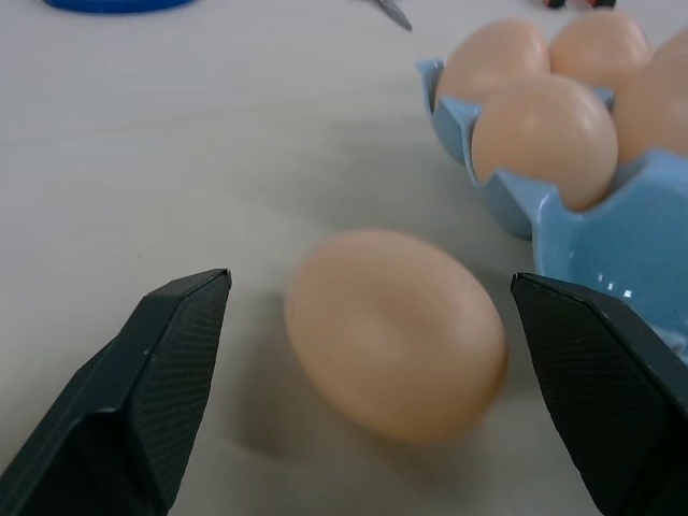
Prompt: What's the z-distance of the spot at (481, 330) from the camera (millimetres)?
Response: 87 millimetres.

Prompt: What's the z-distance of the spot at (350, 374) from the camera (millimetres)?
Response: 82 millimetres.

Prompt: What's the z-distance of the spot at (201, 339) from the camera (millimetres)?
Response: 82 millimetres.

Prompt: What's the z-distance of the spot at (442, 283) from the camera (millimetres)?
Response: 90 millimetres.

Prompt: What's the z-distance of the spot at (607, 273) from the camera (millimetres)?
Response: 119 millimetres.

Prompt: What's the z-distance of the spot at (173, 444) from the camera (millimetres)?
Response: 68 millimetres.

